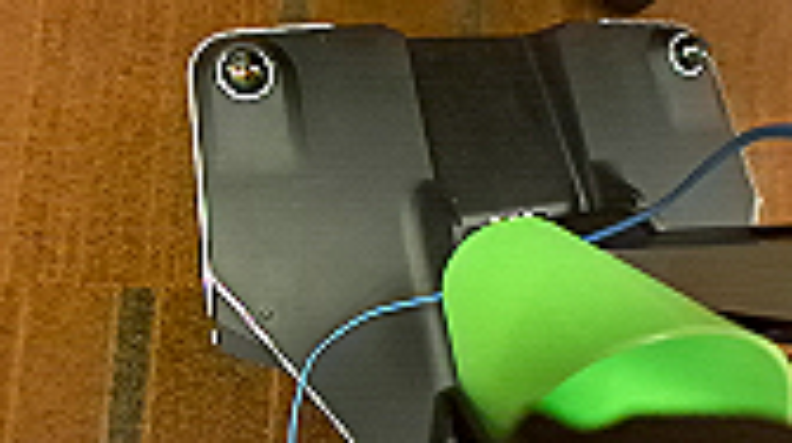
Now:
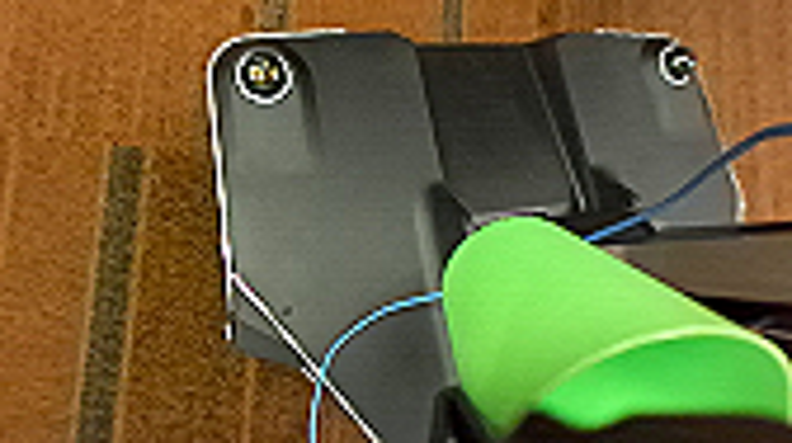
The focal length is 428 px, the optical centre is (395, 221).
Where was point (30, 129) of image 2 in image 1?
[41, 278]
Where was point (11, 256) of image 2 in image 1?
[24, 411]
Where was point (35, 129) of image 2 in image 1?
[45, 278]
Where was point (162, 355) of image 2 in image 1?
out of view
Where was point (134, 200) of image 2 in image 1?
[144, 344]
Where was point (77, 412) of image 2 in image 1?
out of view
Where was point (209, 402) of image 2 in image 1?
out of view
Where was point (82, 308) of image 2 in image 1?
out of view
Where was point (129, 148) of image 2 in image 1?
[139, 290]
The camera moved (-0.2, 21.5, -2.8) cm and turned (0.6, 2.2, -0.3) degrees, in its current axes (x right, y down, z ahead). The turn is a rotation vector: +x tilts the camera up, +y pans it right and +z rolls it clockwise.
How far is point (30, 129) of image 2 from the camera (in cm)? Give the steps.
In image 1: (41, 278)
Lens distortion: small
Without the rotation = (41, 278) rotated by (-0.6, -2.2, 0.3) degrees = (12, 283)
Disparity in y = 283 − 129 = 154 px
Pixels from centre = 283 − 221 = 62 px
Depth = (focal length × move down − pixels from centre × move ahead) ÷ disparity = (428 × 21.5 − 62 × (-2.8)) ÷ 154 = (9202 − (-173.6)) ÷ 154 = 9375.6 ÷ 154 = 60.9 cm
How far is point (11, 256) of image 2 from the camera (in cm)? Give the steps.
In image 1: (24, 411)
Lens distortion: small
Without the rotation = (24, 411) rotated by (-0.6, -2.2, 0.3) degrees = (-9, 421)
Disparity in y = 421 − 256 = 165 px
Pixels from centre = 421 − 221 = 200 px
Depth = (focal length × move down − pixels from centre × move ahead) ÷ disparity = (428 × 21.5 − 200 × (-2.8)) ÷ 165 = (9202 − (-560)) ÷ 165 = 9762 ÷ 165 = 59.2 cm
